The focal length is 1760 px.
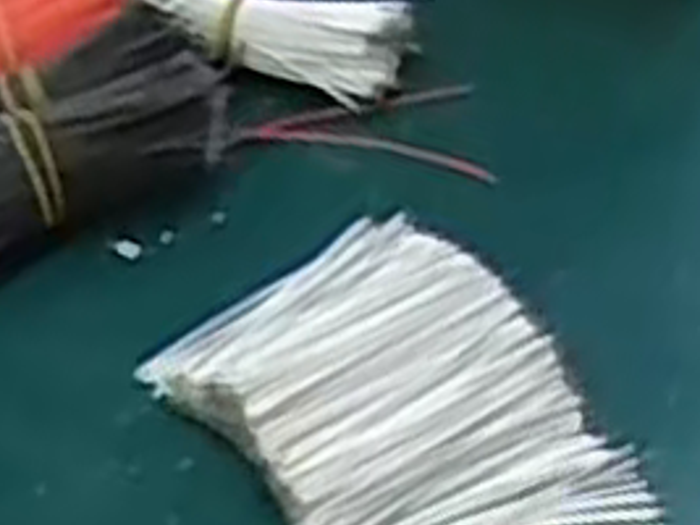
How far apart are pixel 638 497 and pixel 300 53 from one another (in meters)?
0.206

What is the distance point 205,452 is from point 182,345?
3.8 cm

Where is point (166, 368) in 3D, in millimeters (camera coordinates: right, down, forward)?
(-50, 29, 493)

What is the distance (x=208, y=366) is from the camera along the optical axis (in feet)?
1.571

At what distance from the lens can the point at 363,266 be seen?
49.8 centimetres

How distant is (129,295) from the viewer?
518mm

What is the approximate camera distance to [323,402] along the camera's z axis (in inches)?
17.83

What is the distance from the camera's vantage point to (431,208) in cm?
52.6

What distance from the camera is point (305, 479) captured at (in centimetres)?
44.1

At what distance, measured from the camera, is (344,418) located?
45.1cm

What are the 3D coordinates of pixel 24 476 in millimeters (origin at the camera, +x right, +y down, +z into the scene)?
(-83, 55, 468)

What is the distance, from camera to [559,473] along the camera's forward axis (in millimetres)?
448

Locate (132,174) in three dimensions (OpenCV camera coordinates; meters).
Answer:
(-0.063, -0.026, 0.532)

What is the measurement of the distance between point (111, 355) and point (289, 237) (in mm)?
67

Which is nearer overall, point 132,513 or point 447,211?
point 132,513

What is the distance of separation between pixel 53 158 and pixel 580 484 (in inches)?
7.29

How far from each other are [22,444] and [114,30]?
14.2cm

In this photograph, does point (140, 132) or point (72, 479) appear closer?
point (72, 479)

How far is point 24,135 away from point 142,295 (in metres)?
0.058

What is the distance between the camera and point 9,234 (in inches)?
20.51
